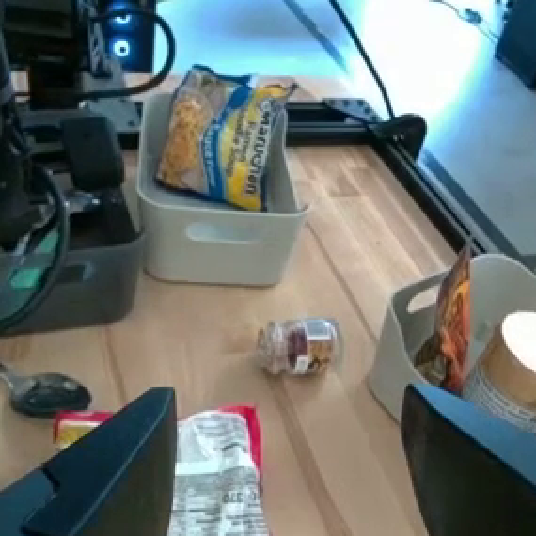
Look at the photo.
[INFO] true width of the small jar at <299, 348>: 1.6 in
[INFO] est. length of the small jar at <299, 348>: 2.4 in
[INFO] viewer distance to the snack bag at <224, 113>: 22.3 in
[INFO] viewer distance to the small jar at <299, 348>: 17.4 in
